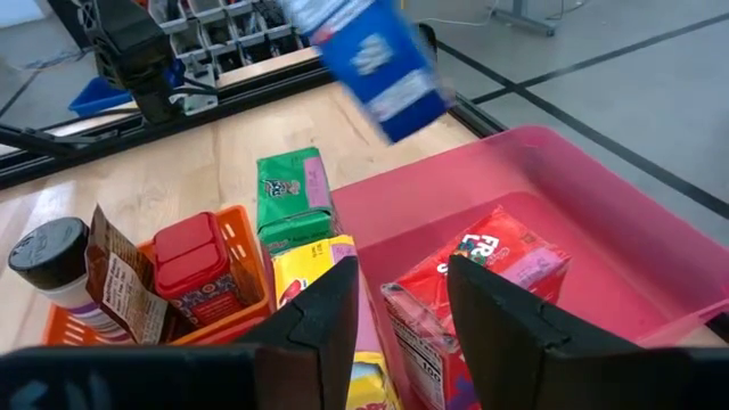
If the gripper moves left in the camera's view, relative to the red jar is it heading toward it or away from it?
toward it
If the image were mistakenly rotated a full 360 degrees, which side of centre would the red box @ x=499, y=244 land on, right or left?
right
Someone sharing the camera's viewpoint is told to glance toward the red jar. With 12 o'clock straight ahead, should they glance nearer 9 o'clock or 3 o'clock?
9 o'clock
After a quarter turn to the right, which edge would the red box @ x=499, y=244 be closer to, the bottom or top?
bottom
